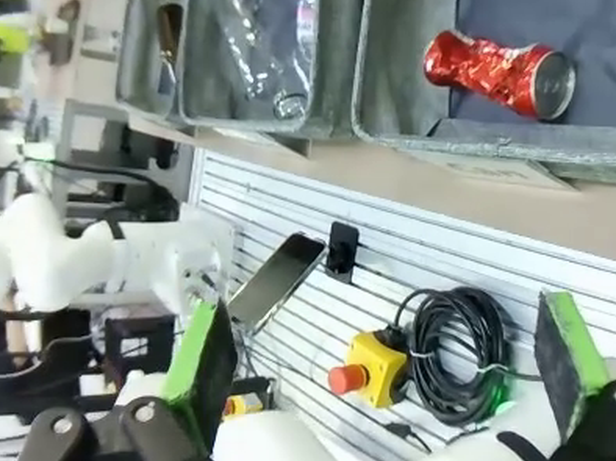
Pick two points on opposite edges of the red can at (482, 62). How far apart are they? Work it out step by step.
Physical size: about 12.1 cm
Endpoints: (430, 45), (572, 93)
Apparent size = sqrt((572 - 430)^2 + (93 - 45)^2) = 150 px
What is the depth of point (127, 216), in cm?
262.5
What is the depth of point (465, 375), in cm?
63.8
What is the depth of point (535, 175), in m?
0.408
